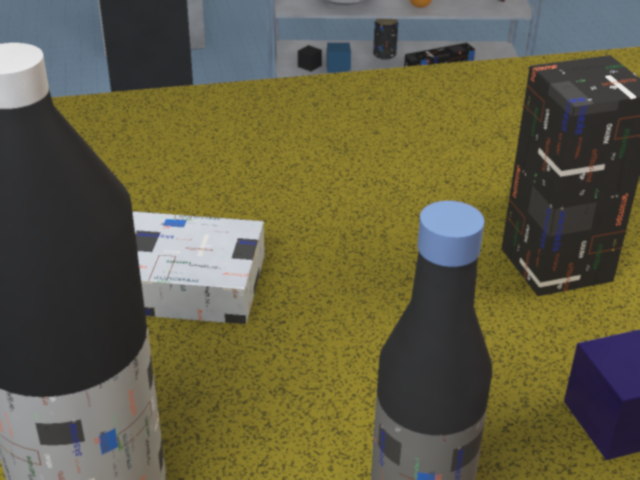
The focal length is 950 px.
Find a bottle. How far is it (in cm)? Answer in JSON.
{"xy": [435, 359], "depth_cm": 47.3}
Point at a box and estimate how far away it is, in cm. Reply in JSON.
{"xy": [573, 173], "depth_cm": 70.1}
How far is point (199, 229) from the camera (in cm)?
77.4
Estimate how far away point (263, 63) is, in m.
2.868
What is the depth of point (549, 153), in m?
0.709
